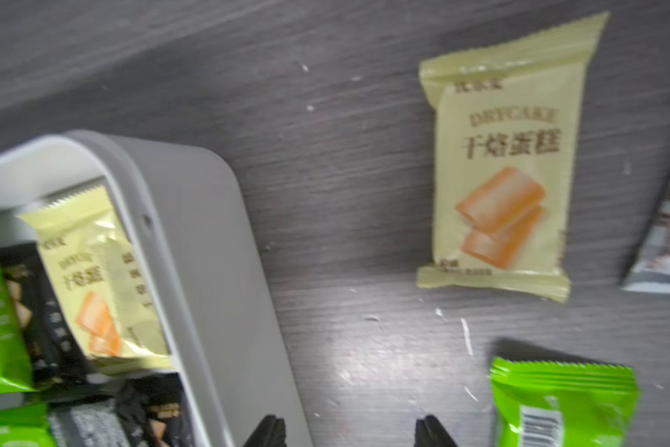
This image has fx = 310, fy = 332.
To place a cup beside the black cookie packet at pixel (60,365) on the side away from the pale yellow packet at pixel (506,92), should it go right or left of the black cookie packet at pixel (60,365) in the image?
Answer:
left
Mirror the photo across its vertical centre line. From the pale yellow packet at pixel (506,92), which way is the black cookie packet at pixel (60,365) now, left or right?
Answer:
right
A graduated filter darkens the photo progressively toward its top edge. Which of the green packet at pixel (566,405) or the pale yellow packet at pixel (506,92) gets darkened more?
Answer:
the pale yellow packet
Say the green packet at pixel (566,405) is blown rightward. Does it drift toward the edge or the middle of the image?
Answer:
the edge
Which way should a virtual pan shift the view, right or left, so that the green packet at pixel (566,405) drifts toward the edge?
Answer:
left
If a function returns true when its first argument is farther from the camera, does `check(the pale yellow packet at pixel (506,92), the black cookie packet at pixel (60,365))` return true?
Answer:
no
